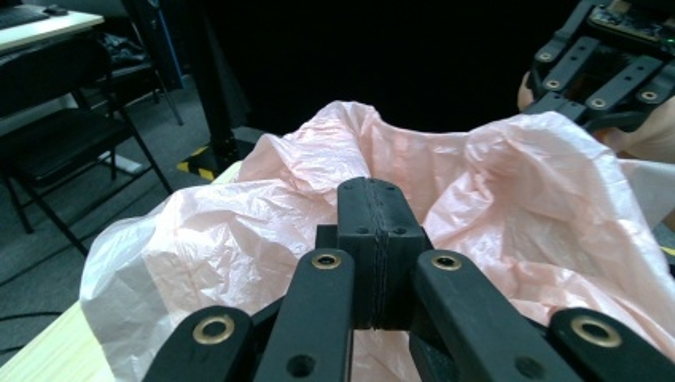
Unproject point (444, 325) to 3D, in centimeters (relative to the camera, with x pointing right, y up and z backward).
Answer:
(1.9, -2.4, -6.0)

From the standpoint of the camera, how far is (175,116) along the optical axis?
7.261 ft

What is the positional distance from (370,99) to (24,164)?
1.241m

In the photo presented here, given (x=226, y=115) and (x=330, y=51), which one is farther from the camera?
(x=226, y=115)

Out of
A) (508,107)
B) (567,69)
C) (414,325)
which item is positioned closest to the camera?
(414,325)

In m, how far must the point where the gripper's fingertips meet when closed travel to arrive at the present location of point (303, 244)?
0.029

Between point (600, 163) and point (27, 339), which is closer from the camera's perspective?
point (600, 163)

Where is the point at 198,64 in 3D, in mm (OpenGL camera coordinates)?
(-632, 576, -1562)

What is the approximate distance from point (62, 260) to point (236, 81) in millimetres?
1059

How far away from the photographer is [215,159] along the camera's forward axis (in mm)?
1863

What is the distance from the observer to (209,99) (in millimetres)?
1661

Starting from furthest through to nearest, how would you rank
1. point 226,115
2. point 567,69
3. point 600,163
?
point 226,115
point 567,69
point 600,163

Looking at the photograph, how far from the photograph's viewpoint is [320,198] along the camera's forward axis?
139mm

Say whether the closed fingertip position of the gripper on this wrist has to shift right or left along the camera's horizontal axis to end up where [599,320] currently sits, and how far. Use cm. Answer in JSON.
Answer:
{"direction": "right", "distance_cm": 3.5}

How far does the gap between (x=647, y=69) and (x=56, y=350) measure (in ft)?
2.138

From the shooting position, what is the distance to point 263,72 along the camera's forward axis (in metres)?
1.553

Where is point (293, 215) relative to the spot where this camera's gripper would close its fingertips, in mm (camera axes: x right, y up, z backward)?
(-27, -2, -26)

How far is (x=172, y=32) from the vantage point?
2.213 m

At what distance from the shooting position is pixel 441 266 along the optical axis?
73 mm

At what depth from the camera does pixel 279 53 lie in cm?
143.9

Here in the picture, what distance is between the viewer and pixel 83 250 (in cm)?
130.8

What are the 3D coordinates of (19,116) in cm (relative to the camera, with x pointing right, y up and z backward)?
(-134.1, 31.4, -144.9)

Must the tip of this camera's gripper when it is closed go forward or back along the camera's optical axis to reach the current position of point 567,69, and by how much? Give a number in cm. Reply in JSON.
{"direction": "forward", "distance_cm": 7.3}

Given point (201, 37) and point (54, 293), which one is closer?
point (54, 293)

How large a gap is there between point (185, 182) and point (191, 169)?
0.110 metres

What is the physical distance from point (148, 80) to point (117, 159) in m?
0.801

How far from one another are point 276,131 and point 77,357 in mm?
1428
